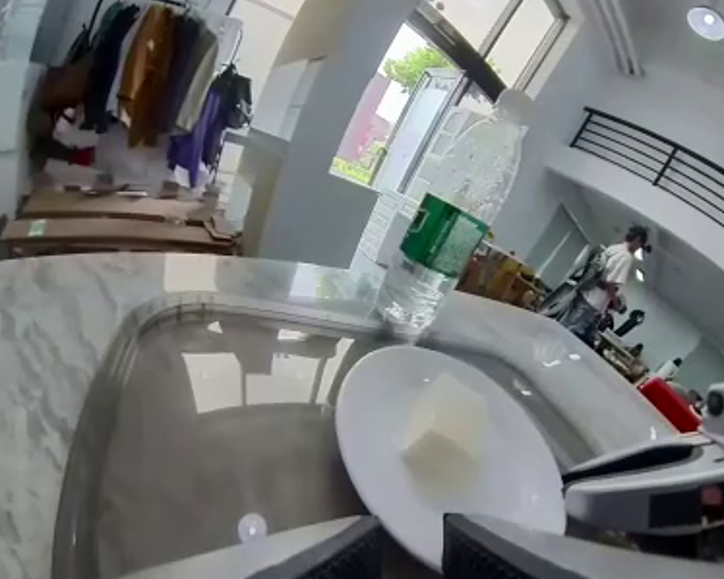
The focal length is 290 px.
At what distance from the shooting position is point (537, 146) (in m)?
3.848

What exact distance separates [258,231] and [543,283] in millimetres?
5562

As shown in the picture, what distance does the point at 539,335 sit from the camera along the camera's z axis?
0.501m

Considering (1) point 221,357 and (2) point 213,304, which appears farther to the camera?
(2) point 213,304

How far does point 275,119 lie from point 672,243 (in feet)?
16.875

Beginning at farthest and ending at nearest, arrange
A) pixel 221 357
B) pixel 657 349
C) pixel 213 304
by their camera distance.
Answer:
pixel 657 349
pixel 213 304
pixel 221 357

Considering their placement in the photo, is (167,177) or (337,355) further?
(167,177)

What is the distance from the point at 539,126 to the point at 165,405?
500.3cm

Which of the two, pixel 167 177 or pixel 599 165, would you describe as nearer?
pixel 167 177

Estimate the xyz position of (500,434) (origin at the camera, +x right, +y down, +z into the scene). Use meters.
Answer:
(0.078, 0.081, 0.139)

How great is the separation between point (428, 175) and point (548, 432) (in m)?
3.316

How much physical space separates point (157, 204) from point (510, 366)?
87.53 inches

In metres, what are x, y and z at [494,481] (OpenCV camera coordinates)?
(0.067, 0.096, 0.117)

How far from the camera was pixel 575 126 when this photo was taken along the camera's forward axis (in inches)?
153.60

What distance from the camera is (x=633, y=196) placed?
3.146m

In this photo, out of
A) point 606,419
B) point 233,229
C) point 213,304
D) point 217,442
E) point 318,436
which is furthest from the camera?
point 233,229

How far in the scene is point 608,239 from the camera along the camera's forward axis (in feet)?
15.111

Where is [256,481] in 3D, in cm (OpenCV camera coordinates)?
(-4.5, 7.3, 9.8)

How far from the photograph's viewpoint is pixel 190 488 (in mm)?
86

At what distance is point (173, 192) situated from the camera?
79.28 inches

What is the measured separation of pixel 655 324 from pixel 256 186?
23.144 ft

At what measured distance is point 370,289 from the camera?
0.331m

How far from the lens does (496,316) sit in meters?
0.478
